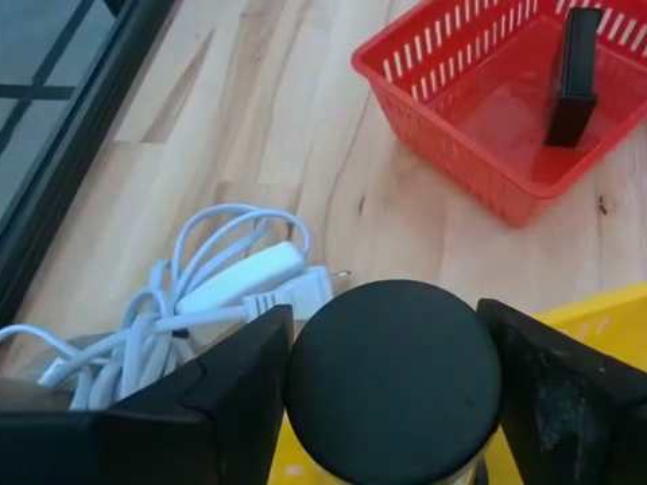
Looking at the round black disc and the plug, the one lying farther from the gripper's fingertips is the plug.
the depth move for the black bar to reach the round black disc, relative to the camera, is closer
Relative to the black bar, the round black disc is on the left in the image.
The vertical direction in the picture that takes the round black disc to the black bar is up.
